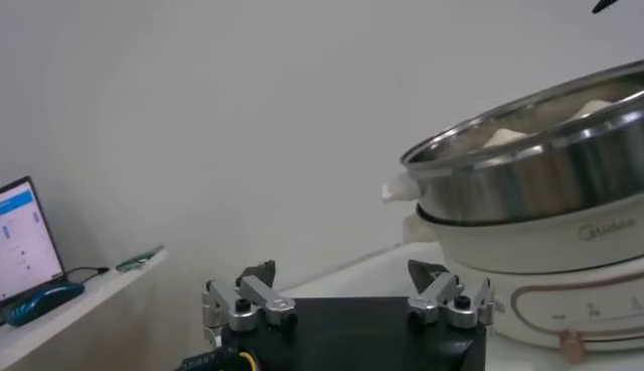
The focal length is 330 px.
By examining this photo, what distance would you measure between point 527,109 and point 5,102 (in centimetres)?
108.6

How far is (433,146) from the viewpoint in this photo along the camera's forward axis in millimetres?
499

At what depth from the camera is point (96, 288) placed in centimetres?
53.0

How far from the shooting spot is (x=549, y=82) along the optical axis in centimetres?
66.1

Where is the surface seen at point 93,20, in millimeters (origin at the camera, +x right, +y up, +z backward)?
(-501, 371, -718)

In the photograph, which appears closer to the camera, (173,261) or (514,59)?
(514,59)

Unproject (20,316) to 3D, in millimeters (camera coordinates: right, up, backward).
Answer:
(-443, -183, -485)

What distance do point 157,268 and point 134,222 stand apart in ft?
0.414

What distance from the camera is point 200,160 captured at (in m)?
0.755

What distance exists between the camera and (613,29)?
24.93 inches

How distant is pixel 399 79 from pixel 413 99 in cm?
4.9

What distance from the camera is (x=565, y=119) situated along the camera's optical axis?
460 millimetres

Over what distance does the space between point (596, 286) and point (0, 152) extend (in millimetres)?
1144

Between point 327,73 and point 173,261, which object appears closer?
point 327,73

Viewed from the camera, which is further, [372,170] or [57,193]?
[57,193]

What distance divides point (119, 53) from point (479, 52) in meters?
0.767

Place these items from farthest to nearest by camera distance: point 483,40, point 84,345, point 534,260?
point 84,345 → point 483,40 → point 534,260

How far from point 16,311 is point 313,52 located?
667mm

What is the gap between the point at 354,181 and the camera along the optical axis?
0.734 meters

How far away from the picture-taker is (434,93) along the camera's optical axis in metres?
0.684

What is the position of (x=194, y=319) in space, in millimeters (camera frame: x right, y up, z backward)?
(-321, -321, -831)

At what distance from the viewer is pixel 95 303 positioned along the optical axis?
1.598ft

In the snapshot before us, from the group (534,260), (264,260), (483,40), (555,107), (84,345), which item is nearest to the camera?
(534,260)
